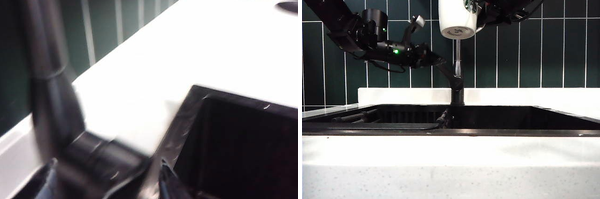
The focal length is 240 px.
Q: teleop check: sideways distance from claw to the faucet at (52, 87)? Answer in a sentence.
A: Seen from the wrist camera, the faucet at (52, 87) is offset from the fingertips by 4.3cm left.
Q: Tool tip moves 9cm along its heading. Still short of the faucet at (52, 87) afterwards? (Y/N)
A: N.
